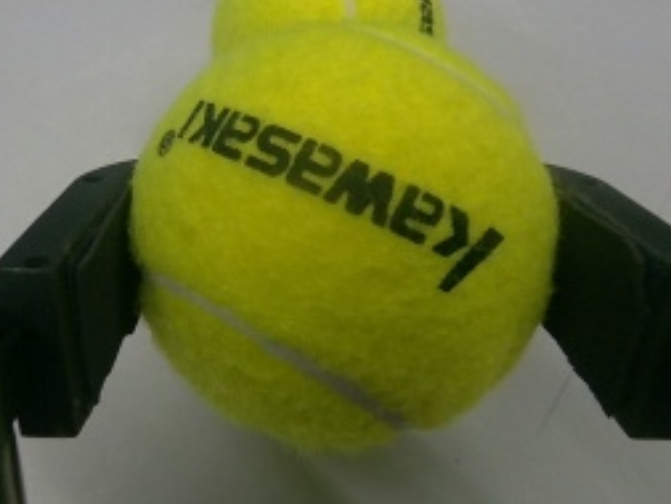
need width of the tennis ball at pixel <343, 208>
Tell me briefly.
I'd estimate 52 millimeters.
Compute the depth of the tennis ball at pixel <343, 208> in camera coordinates. Tell me briefly.
58 millimeters, roughly.
